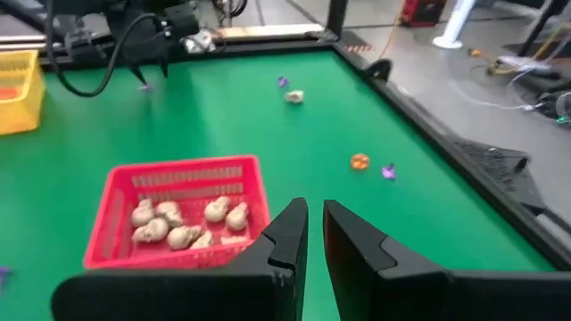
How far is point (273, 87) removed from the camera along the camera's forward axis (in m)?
0.562

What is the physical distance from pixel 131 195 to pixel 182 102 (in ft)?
0.758

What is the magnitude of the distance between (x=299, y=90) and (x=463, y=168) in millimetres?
312

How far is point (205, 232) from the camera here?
1.028 ft

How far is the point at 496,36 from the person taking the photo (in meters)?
3.407

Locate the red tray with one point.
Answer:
(117, 222)

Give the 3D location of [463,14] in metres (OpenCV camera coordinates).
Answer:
(1.740, -1.476, 2.864)

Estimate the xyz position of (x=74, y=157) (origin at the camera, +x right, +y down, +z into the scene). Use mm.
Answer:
(-286, -6, 381)

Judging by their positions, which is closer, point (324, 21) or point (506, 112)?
point (506, 112)

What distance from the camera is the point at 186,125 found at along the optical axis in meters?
0.452

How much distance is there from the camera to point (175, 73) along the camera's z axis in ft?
1.863

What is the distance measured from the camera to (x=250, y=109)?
19.74 inches

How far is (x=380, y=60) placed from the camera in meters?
0.602

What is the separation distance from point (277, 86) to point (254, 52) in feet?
0.456

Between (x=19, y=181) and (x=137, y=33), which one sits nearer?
(x=19, y=181)

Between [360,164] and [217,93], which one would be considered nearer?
[360,164]

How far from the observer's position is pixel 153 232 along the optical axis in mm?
295

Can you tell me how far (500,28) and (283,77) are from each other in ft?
14.327
